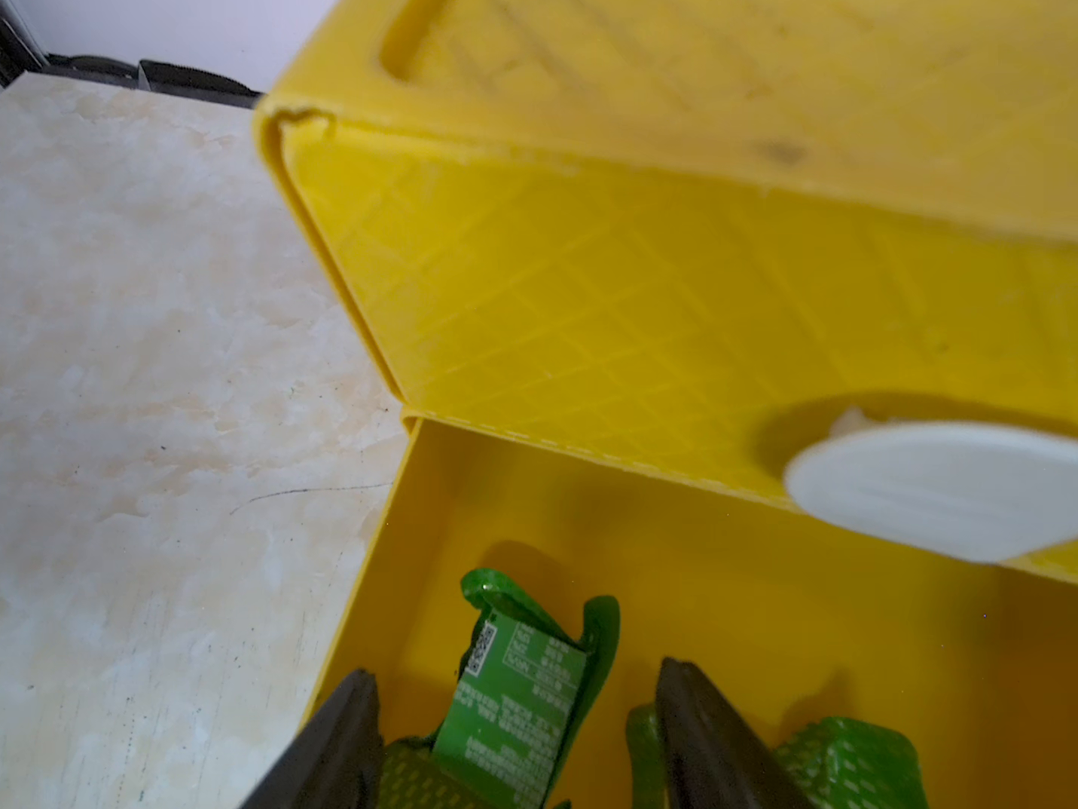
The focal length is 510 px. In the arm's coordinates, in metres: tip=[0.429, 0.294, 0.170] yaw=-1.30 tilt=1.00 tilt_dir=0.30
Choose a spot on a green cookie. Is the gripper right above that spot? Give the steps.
Green cookie: at (518, 721)
Where the gripper would land: (532, 704)
Gap right in the image ≈ -0.004 m
Gap up in the image ≈ -0.004 m
Image right, in the arm's axes = (cos(yaw), sin(yaw)) = (cos(-1.30), sin(-1.30)) = (0.267, -0.964)
Image up, in the arm's axes = (-sin(yaw), cos(yaw)) = (0.964, 0.267)
Move = gap right × image right + gap up × image up = -0.004 × (0.267, -0.964) + (-0.004) × (0.964, 0.267) = (-0.005, 0.003) m
Goal = tip + move = (0.429, 0.294) + (-0.005, 0.003) = (0.424, 0.297) m
Length of the move = √((-0.005)² + 0.003²) = 0.006 m
Lined up (within 0.02 m)? 0.006 < 0.02, so yes
